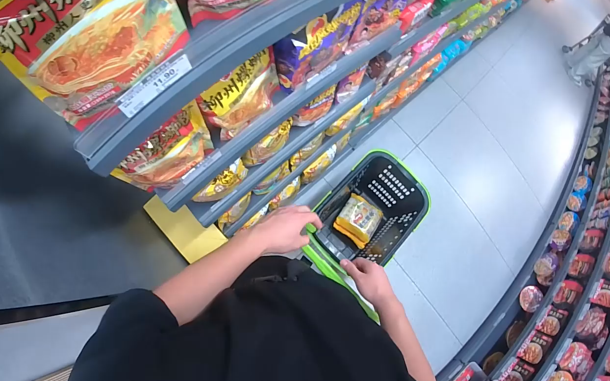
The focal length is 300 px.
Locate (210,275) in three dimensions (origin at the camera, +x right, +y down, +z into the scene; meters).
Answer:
(-0.155, 0.141, 0.467)

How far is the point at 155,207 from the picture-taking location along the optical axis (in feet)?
3.522

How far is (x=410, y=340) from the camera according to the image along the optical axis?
52.9 cm

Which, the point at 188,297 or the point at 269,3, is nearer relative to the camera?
the point at 269,3

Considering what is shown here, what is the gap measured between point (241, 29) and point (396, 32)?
2.004 feet

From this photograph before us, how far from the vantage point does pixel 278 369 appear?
23.7 centimetres

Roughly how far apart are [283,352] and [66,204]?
0.698 m

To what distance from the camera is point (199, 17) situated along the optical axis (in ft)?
1.161

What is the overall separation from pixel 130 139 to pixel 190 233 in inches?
32.97

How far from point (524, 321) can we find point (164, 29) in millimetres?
2246

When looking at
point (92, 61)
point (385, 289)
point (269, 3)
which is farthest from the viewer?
point (385, 289)

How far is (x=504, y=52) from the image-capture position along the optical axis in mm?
2104

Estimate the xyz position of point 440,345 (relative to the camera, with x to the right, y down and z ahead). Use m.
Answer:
(0.844, 0.912, 1.521)

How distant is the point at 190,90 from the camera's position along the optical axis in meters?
0.365

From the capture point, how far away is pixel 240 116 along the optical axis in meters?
0.546

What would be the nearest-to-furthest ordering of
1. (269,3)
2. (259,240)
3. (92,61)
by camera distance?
(92,61), (269,3), (259,240)

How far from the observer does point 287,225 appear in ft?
1.891

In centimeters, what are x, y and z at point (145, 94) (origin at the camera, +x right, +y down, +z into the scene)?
(-19.2, -12.1, 31.9)

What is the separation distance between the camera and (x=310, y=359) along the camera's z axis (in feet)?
0.855

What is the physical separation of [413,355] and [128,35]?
2.208ft

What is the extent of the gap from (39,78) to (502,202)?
91.90 inches

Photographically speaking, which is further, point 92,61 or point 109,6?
point 92,61
